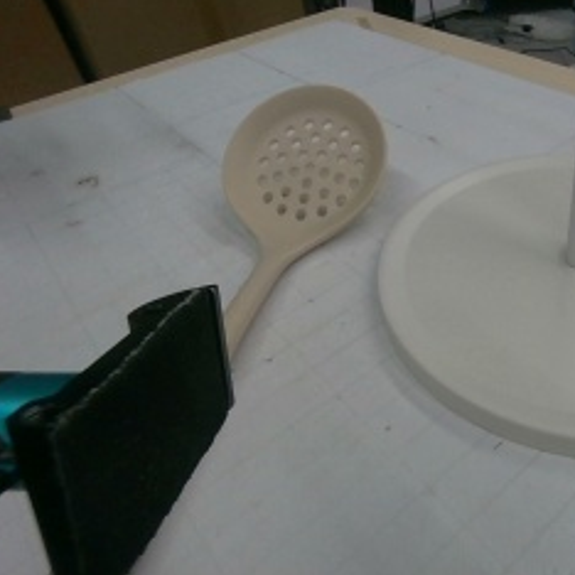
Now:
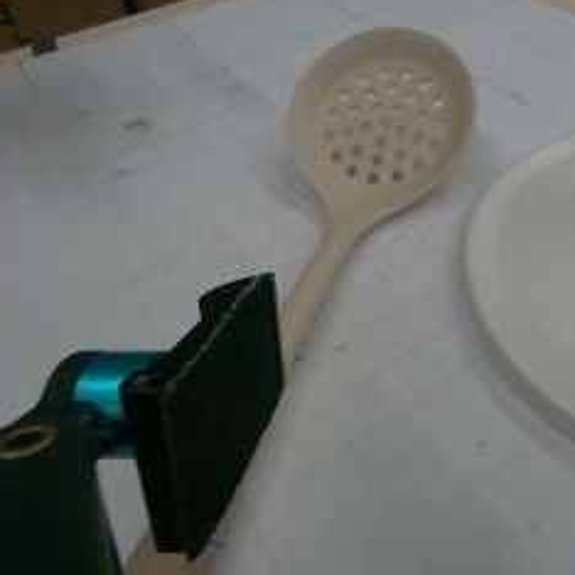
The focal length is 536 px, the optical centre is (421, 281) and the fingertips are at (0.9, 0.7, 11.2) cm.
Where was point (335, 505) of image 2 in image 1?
[260, 487]
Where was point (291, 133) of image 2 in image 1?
[226, 180]
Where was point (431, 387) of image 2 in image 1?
[347, 385]
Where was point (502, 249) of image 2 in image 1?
[409, 266]
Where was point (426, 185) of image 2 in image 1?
[346, 217]
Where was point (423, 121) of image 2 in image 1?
[344, 163]
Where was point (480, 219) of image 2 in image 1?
[392, 243]
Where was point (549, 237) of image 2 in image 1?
[450, 253]
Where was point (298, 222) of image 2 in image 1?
[234, 257]
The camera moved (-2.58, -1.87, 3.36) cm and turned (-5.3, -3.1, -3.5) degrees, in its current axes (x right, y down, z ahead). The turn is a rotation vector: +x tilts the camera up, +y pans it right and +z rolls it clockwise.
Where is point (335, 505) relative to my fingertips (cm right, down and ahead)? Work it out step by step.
Same point in image 1: (260, 487)
Lens distortion: small
Corrected for the turn = (260, 487) rotated by (5.3, 3.1, 3.5) degrees = (285, 421)
Shift in y = 421 - 505 = -84 px
Pixels from centre = 421 - 281 = 140 px
Depth = (focal length * move down - pixels from centre * move ahead) / shift = (536 * (-1.87) - 140 * 3.36) / (-84) = (-1002.32 - 470.4) / (-84) = -1472.72 / (-84) = 17.5 cm
Right of the camera = (x - centre x) * depth / focal length = (335 - 421) * 17.5 / 536 = -2.8 cm
Down from the camera = (y - centre y) * depth / focal length = (505 - 281) * 17.5 / 536 = 7.3 cm
Offset = (right, down, depth) - fingertips = (-2.8, 7.3, 17.5) - (0.9, 0.7, 11.2) = (-3.7, 6.6, 6.3) cm
Between the fingers? no
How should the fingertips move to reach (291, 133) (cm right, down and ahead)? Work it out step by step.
Same point in image 1: (226, 180)
Lens distortion: small
Corrected for the turn = (226, 180) rotated by (5.3, 3.1, 3.5) degrees = (262, 119)
Shift in x = 262 - 291 = -29 px
Pixels from centre = 262 - 421 = -159 px
Depth = (focal length * move right - pixels from centre * move ahead) / shift = (536 * (-2.58) - (-159) * 3.36) / (-29) = (-1382.88 - (-534.24)) / (-29) = -848.64 / (-29) = 29.3 cm
Right of the camera = (x - centre x) * depth / focal length = (291 - 421) * 29.3 / 536 = -7.1 cm
Down from the camera = (y - centre y) * depth / focal length = (133 - 281) * 29.3 / 536 = -8.1 cm
Offset = (right, down, depth) - fingertips = (-7.1, -8.1, 29.3) - (0.9, 0.7, 11.2) = (-8.0, -8.8, 18.1) cm
Between the fingers? no
